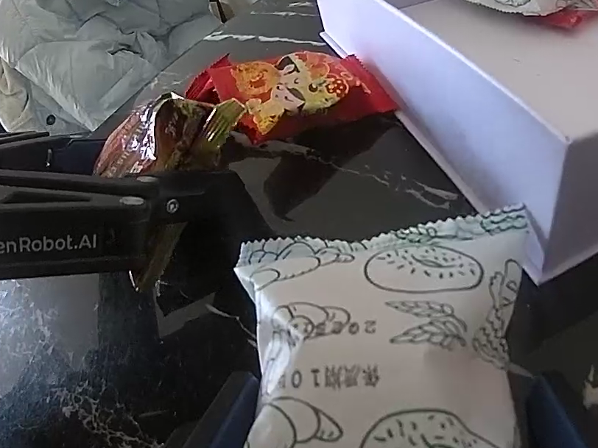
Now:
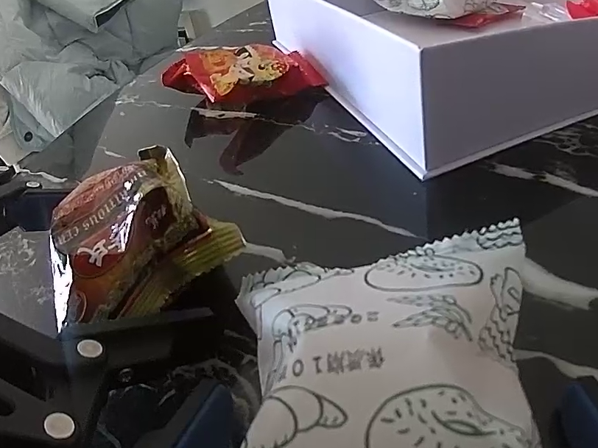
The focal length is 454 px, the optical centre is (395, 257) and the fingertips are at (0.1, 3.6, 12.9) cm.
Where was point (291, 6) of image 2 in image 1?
[344, 2]
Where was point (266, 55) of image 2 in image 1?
[318, 69]
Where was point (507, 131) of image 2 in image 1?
out of view
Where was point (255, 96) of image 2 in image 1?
[307, 125]
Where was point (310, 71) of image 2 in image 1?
[375, 89]
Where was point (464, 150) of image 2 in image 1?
[586, 239]
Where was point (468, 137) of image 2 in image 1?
[595, 225]
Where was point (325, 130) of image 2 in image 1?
[403, 185]
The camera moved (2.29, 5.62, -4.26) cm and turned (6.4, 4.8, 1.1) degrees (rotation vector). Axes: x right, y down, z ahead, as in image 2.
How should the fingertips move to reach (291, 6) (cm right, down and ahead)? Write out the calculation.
In image 1: (344, 2)
Lens distortion: too large to triangulate
Depth ≈ 25.3 cm
Right of the camera ≈ -6.7 cm
Down from the camera ≈ -16.1 cm
From the fingertips = (right, down, depth) - fingertips = (-6.7, -16.1, 25.3) - (0.1, 3.6, 12.9) = (-6.8, -19.7, 12.4) cm
Would the fingertips close on that exact spot? no
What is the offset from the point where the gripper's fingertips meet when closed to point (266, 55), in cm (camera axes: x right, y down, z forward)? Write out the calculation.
In image 1: (318, 69)
Lens distortion: too large to triangulate
Depth ≈ 24.7 cm
Right of the camera ≈ -7.8 cm
Down from the camera ≈ -12.2 cm
From the fingertips = (right, down, depth) - fingertips = (-7.8, -12.2, 24.7) - (0.1, 3.6, 12.9) = (-7.9, -15.8, 11.8) cm
Would the fingertips close on that exact spot? no
